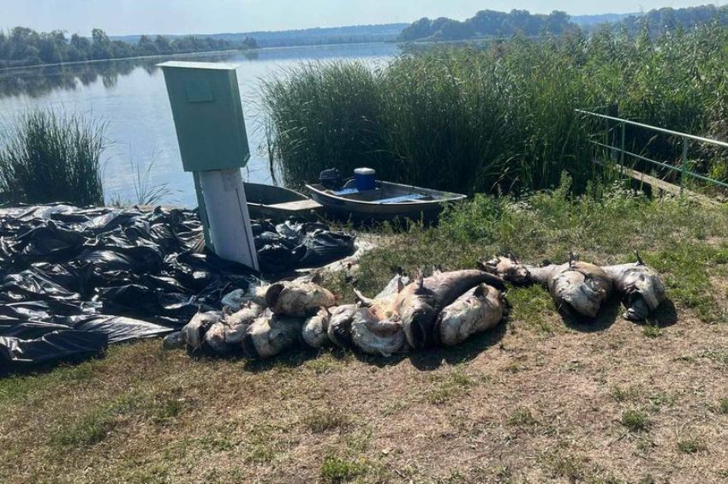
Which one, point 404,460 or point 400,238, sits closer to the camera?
point 404,460

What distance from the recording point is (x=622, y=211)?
7.98m

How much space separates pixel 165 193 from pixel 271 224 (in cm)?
757

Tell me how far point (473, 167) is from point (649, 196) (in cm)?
294

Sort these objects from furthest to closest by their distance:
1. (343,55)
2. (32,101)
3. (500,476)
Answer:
(32,101) > (343,55) > (500,476)

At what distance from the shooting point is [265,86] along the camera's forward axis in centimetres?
1481

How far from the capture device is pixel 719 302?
198 inches

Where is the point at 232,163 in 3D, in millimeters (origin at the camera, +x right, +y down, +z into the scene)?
(-1420, -851, 7352)

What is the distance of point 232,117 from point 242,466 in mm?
4288

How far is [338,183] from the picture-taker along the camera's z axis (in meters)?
11.9

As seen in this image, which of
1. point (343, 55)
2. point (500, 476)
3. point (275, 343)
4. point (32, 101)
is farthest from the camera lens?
point (32, 101)

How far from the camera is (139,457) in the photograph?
4.13 m

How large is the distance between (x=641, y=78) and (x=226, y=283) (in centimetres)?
886

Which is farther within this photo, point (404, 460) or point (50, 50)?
point (50, 50)

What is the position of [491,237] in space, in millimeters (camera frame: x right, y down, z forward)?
(1412, -48, 7559)

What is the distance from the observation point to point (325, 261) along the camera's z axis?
27.2ft

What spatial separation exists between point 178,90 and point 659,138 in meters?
8.53

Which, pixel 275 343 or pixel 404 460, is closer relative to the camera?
pixel 404 460

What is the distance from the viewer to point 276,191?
11859 millimetres

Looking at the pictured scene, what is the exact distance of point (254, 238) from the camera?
8453 mm

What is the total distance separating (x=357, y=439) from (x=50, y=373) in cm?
311

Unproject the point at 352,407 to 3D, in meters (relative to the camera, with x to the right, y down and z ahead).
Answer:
(-0.07, 1.06, 4.37)

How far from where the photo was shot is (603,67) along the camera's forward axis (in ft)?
44.3
